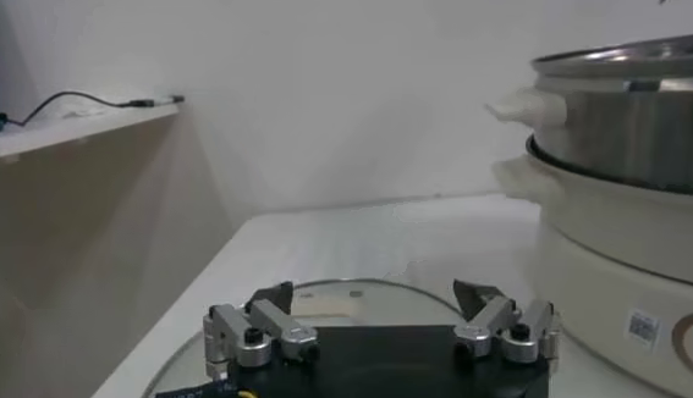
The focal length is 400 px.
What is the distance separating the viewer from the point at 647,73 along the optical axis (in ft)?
0.717

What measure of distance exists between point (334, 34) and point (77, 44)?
0.461m

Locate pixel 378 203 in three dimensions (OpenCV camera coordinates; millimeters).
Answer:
(56, 7, 712)

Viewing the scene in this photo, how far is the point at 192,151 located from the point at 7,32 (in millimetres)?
389

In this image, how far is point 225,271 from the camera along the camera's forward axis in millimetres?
547

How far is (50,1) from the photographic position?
2.272 ft

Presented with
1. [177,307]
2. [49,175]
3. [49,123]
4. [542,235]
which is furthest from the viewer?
[49,175]

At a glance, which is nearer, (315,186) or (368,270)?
(368,270)

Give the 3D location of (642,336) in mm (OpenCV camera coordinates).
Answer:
(188, 87, 253)

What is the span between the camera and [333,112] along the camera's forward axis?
0.679 metres

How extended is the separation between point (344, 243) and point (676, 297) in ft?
1.303

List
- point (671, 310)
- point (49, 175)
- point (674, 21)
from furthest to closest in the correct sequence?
point (49, 175)
point (674, 21)
point (671, 310)

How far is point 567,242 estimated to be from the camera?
0.302m

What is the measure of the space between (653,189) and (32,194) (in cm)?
99.7

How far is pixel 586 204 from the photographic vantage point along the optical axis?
27.0 centimetres

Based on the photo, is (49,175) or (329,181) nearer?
(329,181)

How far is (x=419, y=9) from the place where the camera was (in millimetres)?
611

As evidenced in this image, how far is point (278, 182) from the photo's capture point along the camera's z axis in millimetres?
731

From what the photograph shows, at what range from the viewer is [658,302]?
0.792 ft

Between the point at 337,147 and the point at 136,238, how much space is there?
454 mm

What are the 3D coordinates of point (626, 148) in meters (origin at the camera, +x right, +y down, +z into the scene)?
(0.166, -0.030, 0.236)

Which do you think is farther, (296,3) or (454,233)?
(296,3)

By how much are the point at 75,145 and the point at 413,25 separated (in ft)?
2.164
